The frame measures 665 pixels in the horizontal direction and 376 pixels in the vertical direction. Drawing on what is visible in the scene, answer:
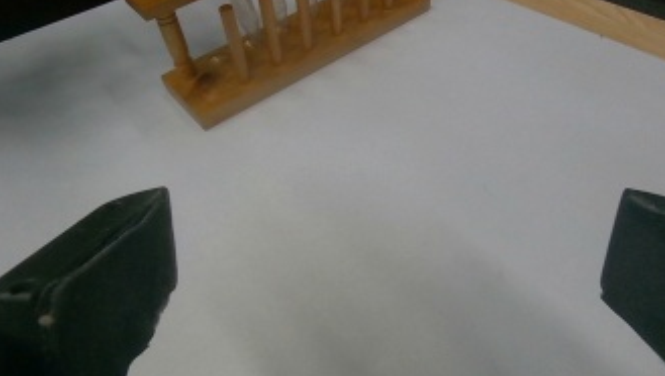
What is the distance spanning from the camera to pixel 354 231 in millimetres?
258

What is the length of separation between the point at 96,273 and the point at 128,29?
1.440 feet

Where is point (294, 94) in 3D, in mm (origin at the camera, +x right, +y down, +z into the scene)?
(-30, -74, 344)

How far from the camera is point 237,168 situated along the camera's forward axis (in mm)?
297

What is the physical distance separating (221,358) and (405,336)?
9.0 cm

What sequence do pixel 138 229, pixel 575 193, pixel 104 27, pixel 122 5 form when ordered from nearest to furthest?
pixel 138 229 → pixel 575 193 → pixel 104 27 → pixel 122 5

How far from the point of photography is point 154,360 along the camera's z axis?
218 millimetres

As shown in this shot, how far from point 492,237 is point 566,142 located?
3.78 inches

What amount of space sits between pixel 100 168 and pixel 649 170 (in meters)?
0.36

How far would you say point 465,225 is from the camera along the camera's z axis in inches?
9.97

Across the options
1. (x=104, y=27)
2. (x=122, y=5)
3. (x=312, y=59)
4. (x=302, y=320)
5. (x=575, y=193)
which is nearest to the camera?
(x=302, y=320)

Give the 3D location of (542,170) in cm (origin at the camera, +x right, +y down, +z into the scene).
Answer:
(13.3, -1.1, 27.4)

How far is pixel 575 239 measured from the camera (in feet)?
0.79

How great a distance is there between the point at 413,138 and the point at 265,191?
107 millimetres

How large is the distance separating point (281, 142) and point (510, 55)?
200mm

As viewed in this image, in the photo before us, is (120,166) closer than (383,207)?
No

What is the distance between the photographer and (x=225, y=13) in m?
0.29

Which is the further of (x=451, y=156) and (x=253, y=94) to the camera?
(x=253, y=94)

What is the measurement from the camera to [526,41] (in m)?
0.36

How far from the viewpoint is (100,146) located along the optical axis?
0.32 metres

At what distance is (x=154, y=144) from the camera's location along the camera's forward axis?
32.0 centimetres

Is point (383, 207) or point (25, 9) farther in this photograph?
point (25, 9)

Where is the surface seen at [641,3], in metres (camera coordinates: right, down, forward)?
(1.085, -0.649, 1.490)
